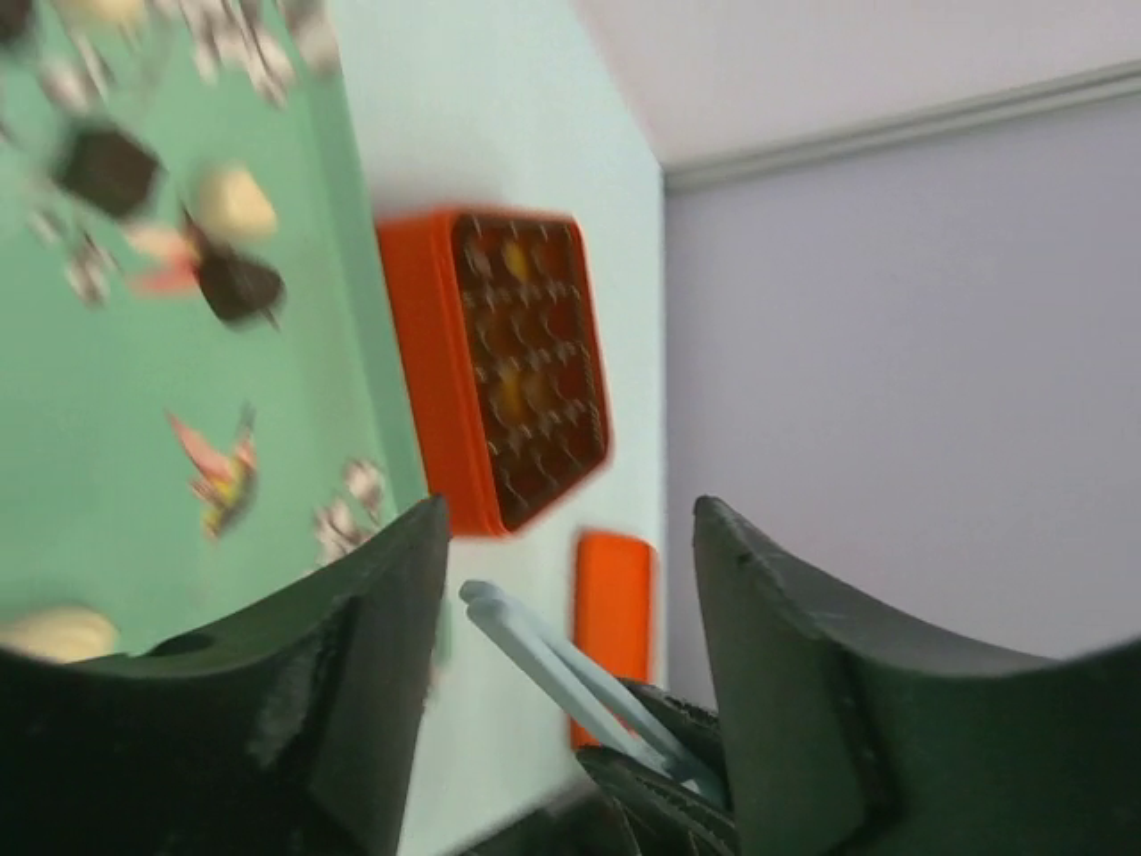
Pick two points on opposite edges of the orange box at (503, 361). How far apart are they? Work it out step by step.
Physical size ≈ 18.0 cm
Endpoints: (474, 211), (534, 517)
Size in pixels = √((534 − 474)² + (517 − 211)²) = 312 px
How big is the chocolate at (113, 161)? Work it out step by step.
Physical size ≈ 2.7 cm
Endpoints: (90, 203), (129, 135)
Size in pixels = √((129 − 90)² + (203 − 135)²) = 78 px
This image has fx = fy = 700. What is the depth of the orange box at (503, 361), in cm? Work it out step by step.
Depth = focal length × physical size / size in pixels = 700 × 18.0 / 312 = 40.4 cm
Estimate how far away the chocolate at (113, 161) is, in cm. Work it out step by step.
Depth = focal length × physical size / size in pixels = 700 × 2.7 / 78 = 24.2 cm
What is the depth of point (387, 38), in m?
0.408
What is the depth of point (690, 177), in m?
0.951
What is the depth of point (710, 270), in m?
0.936
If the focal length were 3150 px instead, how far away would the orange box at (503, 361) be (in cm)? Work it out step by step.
Depth = focal length × physical size / size in pixels = 3150 × 18.0 / 312 = 181.7 cm
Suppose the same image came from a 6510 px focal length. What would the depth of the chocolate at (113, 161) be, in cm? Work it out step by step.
Depth = focal length × physical size / size in pixels = 6510 × 2.7 / 78 = 225.3 cm
